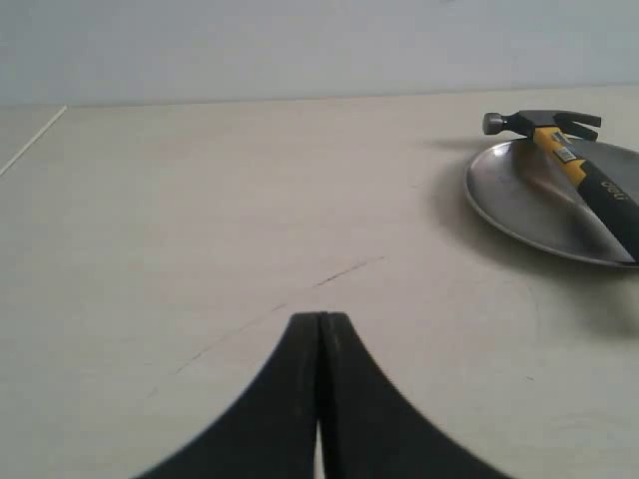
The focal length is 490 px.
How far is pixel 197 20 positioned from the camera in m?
0.624

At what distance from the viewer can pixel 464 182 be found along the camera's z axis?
454mm

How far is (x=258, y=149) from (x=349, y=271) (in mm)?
237

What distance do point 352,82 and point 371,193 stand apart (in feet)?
0.830

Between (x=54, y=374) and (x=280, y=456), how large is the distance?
315 mm

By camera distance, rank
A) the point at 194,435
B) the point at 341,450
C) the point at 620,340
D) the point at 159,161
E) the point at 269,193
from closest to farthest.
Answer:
the point at 341,450 < the point at 194,435 < the point at 620,340 < the point at 269,193 < the point at 159,161

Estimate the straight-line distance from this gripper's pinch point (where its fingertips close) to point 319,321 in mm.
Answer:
13

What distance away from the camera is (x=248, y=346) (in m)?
0.331

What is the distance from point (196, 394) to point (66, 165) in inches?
14.41

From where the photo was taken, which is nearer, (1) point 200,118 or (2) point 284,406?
(2) point 284,406

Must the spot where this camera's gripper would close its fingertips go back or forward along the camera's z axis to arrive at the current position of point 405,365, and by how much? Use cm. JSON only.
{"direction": "forward", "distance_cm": 19.3}

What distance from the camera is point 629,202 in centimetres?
38.5

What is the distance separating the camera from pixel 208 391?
30.4 centimetres

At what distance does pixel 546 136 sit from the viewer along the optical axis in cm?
48.9

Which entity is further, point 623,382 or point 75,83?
point 75,83

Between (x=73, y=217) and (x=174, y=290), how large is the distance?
0.528 ft

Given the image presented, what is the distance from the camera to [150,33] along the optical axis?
24.98 inches

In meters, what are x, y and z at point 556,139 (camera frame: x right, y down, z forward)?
(0.232, -0.076, 0.482)

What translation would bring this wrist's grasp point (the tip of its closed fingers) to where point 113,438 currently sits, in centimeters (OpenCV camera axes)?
(-11.8, 9.4, 16.3)

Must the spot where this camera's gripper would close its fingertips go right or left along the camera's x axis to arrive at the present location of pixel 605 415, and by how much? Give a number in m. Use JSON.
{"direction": "right", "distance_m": 0.160}

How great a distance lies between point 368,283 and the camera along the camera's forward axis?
0.376m

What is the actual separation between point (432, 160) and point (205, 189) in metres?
0.242

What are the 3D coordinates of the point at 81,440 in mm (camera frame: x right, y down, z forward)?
(-134, 127, 282)

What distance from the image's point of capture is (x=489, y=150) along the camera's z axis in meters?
0.496

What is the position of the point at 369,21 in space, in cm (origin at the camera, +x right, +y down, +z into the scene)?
(6.6, -24.8, 62.5)

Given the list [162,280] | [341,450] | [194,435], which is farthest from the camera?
[162,280]

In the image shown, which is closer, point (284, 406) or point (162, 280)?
point (284, 406)
